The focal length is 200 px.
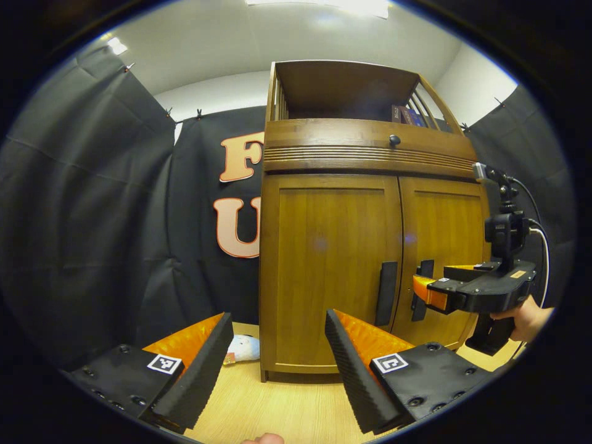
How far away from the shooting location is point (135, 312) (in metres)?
0.564

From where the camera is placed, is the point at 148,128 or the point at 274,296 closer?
the point at 274,296

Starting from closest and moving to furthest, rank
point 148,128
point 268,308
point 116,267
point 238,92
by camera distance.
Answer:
point 268,308 → point 116,267 → point 148,128 → point 238,92

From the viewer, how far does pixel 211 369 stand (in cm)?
7.3

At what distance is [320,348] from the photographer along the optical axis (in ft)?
1.160

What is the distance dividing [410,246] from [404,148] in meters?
0.249

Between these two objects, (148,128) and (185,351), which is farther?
(148,128)

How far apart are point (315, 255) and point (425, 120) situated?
2.443ft

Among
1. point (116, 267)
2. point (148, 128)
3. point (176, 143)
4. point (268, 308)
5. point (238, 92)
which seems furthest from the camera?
point (238, 92)

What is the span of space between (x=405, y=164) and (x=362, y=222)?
0.606 ft

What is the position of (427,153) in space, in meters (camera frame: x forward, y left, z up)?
(0.373, -0.323, 0.188)

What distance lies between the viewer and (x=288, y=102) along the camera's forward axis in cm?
80.8

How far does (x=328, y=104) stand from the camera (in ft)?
2.670

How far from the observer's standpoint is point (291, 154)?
1.306 ft

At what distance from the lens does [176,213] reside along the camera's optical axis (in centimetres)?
89.9

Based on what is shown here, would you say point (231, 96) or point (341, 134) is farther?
point (231, 96)

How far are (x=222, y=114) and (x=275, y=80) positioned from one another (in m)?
0.659

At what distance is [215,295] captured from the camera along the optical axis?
3.007 ft

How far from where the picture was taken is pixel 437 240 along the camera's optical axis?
360 millimetres

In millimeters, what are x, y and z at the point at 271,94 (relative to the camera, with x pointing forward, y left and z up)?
(488, 66, 448)

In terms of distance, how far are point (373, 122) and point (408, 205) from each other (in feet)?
0.784

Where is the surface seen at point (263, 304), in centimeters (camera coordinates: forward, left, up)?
(37.0, 6.4, -19.3)

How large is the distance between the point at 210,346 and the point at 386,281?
1.087 ft
